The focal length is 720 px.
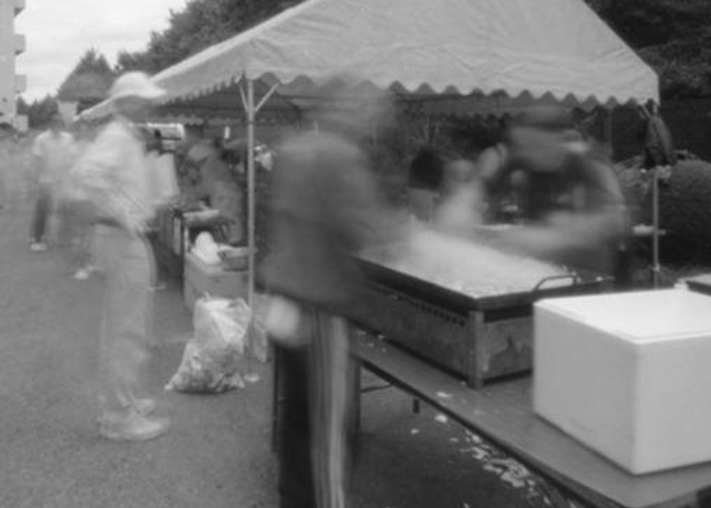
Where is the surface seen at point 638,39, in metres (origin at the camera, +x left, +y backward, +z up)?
(-5.56, -14.31, 4.20)

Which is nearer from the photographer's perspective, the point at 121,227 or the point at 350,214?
the point at 350,214

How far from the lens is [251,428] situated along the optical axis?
443 centimetres

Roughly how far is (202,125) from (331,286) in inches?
437

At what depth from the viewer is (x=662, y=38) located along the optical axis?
14131 millimetres

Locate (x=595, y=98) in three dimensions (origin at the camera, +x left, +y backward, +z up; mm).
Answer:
(-1955, -5922, 1265)

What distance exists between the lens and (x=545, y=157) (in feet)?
12.5

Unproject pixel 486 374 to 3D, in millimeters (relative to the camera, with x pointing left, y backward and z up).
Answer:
(-515, -2837, -474)

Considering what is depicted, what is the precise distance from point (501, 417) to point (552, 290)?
0.64 meters

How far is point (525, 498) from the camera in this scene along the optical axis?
3.65m

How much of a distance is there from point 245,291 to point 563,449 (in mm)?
4550

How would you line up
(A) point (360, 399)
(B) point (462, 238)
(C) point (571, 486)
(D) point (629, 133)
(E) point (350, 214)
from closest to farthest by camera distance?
1. (C) point (571, 486)
2. (E) point (350, 214)
3. (B) point (462, 238)
4. (A) point (360, 399)
5. (D) point (629, 133)

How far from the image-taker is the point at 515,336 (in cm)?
288

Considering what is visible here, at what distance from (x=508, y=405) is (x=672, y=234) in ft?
27.3

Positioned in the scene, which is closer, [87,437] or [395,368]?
[395,368]

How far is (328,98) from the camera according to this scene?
297cm

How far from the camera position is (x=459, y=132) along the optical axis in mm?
14688

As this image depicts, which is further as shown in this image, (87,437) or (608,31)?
(608,31)

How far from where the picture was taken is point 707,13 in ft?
45.1

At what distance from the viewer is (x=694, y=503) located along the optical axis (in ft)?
7.29

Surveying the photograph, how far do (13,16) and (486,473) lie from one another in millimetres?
59259

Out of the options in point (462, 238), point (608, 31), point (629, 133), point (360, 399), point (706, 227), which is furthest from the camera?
point (629, 133)

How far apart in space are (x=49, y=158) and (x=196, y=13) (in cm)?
2838
